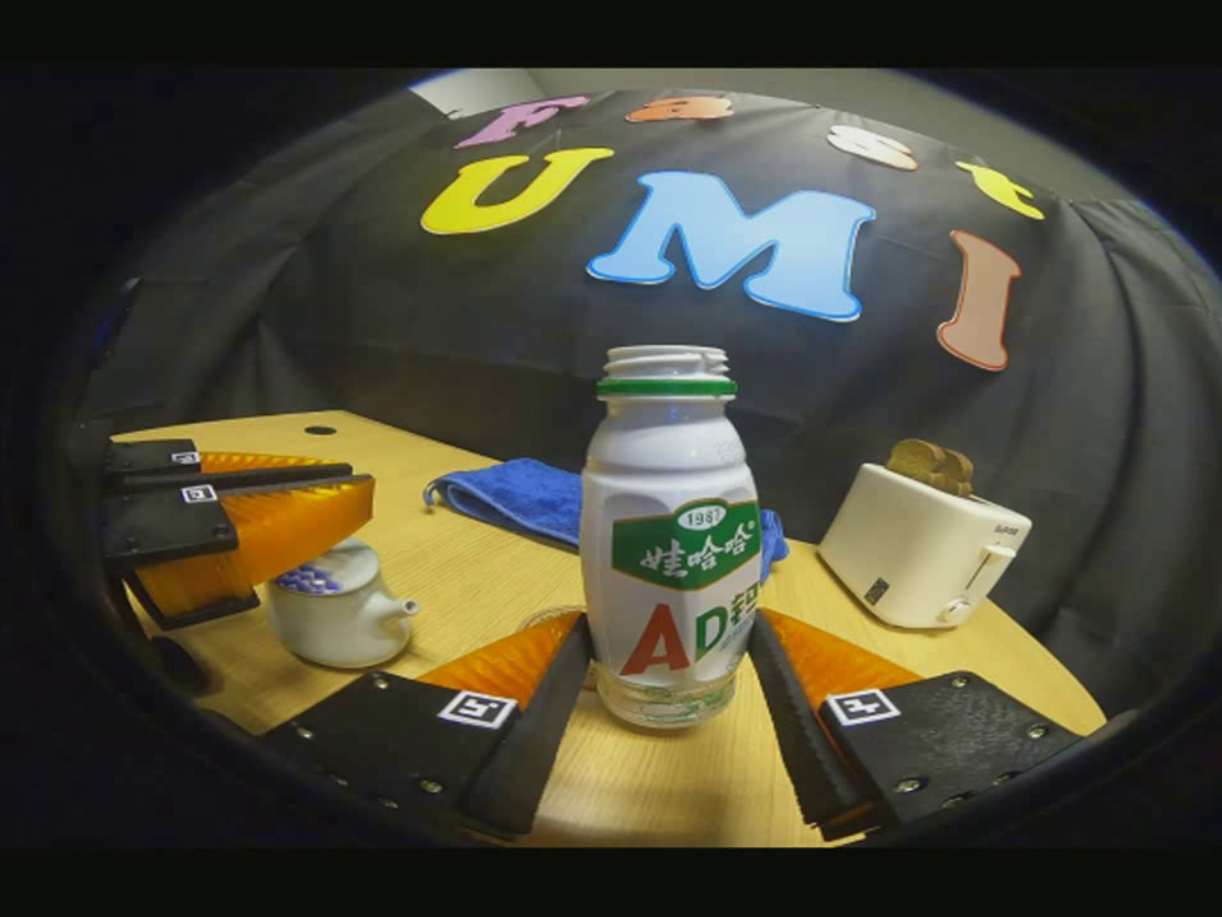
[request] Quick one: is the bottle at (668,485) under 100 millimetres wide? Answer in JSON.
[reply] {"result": true}
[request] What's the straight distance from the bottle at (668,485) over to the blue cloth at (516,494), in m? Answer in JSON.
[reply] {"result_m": 0.293}
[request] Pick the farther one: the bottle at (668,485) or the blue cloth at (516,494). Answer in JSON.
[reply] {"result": "blue cloth"}
